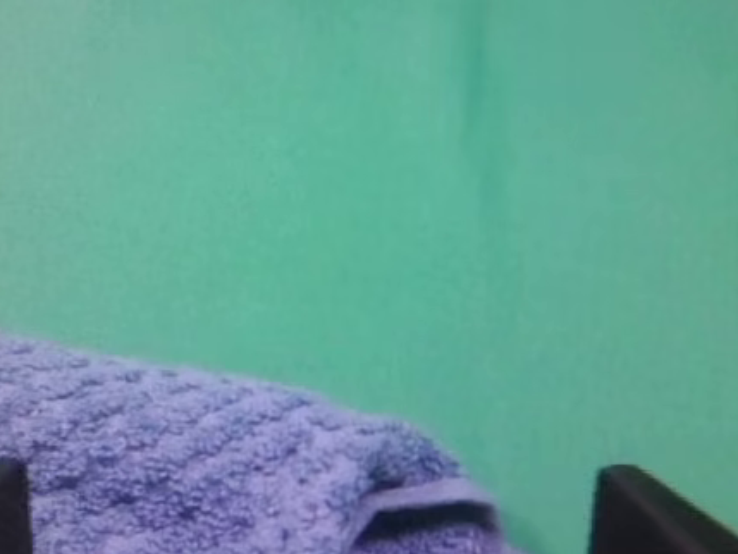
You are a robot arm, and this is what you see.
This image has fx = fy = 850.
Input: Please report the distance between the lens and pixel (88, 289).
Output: 7.8in
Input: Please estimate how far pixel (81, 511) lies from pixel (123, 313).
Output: 2.2in
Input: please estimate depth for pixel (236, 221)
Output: 8.2in
